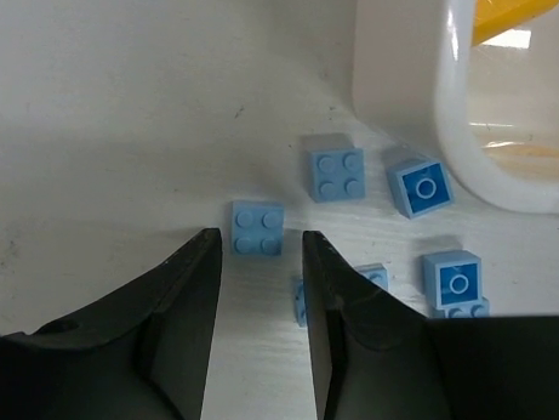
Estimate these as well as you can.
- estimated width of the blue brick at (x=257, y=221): 0.6 in
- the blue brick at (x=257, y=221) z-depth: 6.0 in
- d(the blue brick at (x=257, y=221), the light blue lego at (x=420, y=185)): 2.1 in
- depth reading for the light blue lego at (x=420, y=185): 6.0 in
